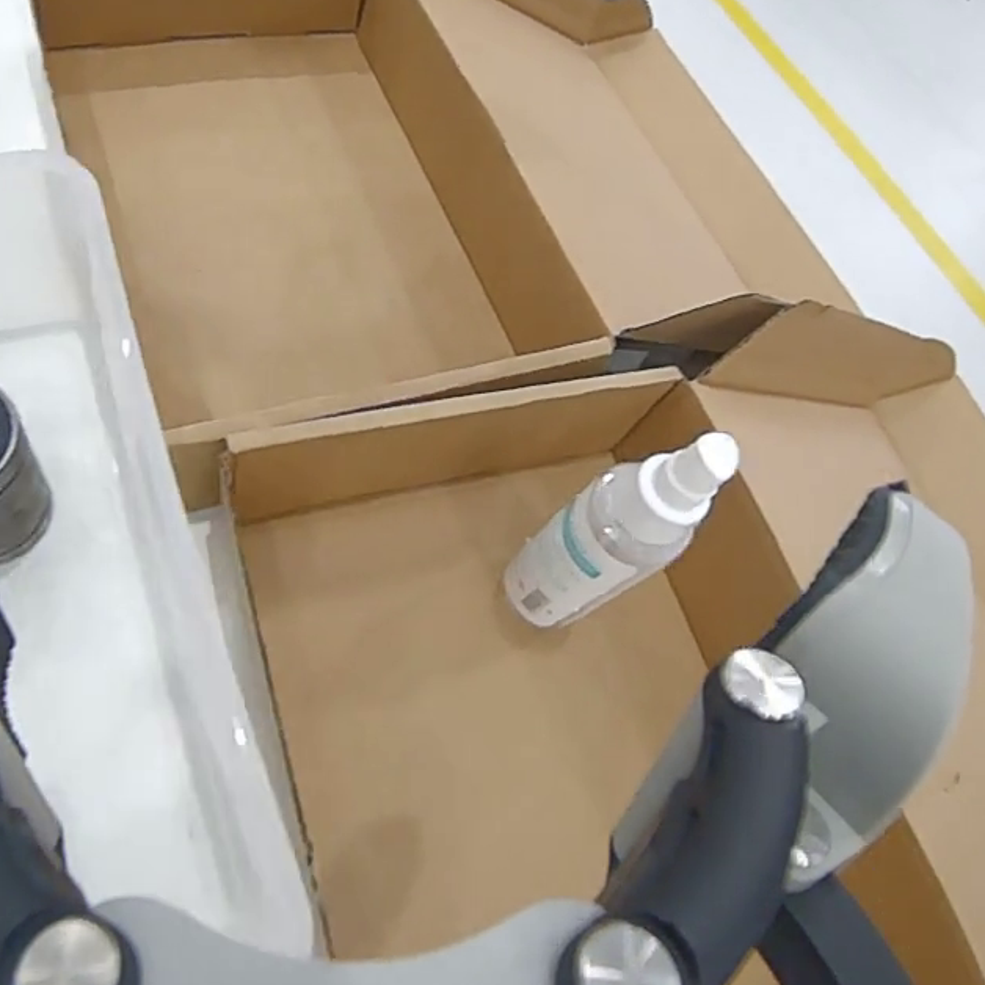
width (the bottle at (634, 519)) (centimeters) ... 4
the bottle at (634, 519) observed depth (centimeters) ... 25
